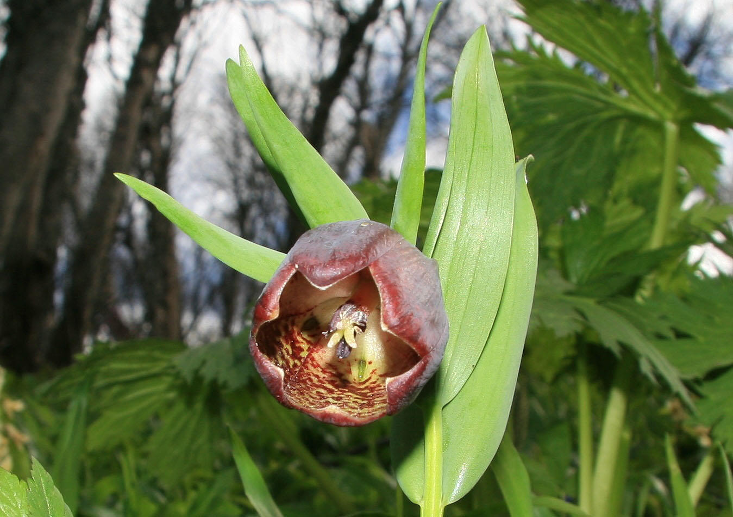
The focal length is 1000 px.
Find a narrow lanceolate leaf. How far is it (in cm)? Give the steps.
Position in the image: (472, 212)
Endpoints: (481, 27), (499, 435)
Apparent span = sqrt((499 - 481)**2 + (435 - 27)**2) = 408 px
Actual span ~ 7.2 cm
Distance from the camera = focal length * actual span / apparent span = 1000 * 7.2 / 408 = 17.6 cm
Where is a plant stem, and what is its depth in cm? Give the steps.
Position in the image: (666, 185)
Endpoints: (657, 247), (674, 122)
Apparent span = sqrt((674 - 657)**2 + (247 - 122)**2) = 126 px
Actual span ~ 4.2 cm
Distance from the camera = focal length * actual span / apparent span = 1000 * 4.2 / 126 = 33.3 cm
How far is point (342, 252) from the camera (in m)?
0.157
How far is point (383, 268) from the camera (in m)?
0.159
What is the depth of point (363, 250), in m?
0.158
